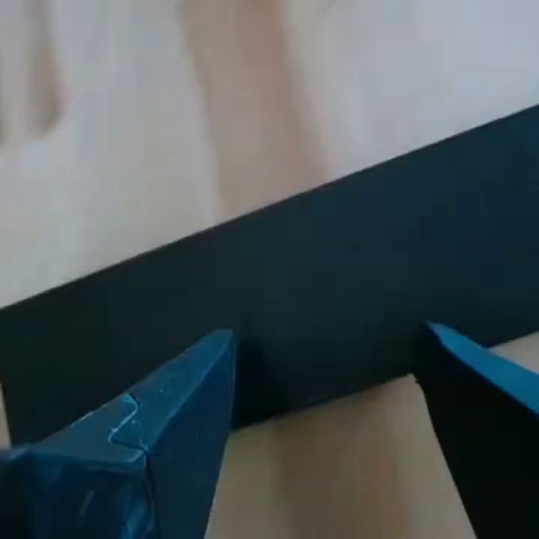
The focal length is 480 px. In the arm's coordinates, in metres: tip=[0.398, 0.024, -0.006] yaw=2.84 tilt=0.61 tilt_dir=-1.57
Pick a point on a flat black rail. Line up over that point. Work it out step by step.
Flat black rail: pixel (407, 255)
Going straight down, the gripper lands at: (338, 354)
Offset right in the picture: about 0.017 m
Offset up in the picture: about 0.023 m
Picture right, in the arm's axes = (cos(yaw), sin(yaw)) = (cos(2.84), sin(2.84)) = (-0.955, 0.297)
Picture up, in the arm's axes = (-sin(yaw), cos(yaw)) = (-0.297, -0.955)
Move = offset right * picture right + offset up * picture up = 0.017 * (-0.955, 0.297) + 0.023 * (-0.297, -0.955) = (-0.023, -0.017) m
Target = tip + move = (0.398, 0.024) + (-0.023, -0.017) = (0.375, 0.007) m
Length of the move = sqrt((-0.023)^2 + (-0.017)^2) = 0.029 m
Lined up before moving (within 0.02 m)? 0.029 >= 0.02, so no
